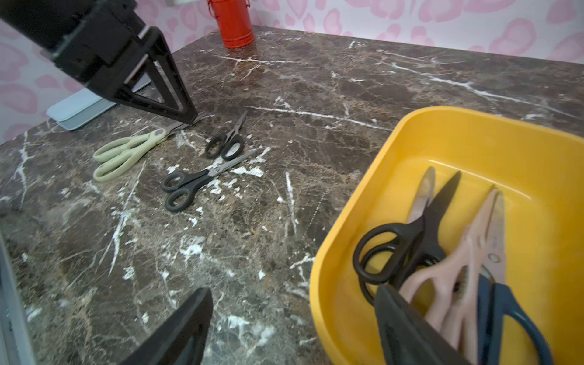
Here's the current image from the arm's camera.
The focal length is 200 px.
how far away is the blue scissors at (497, 302) from the camera in this shot
Around 15.4 centimeters
Would a move to the left bring the gripper in line with the long black scissors at (414, 246)?
No
Which way should I jog the tool to line it up with the blue scissors at (497, 302), left or right?
Right
how far forward must the claw go to be level with the long black scissors at (414, 246)
Around 7.5 centimeters
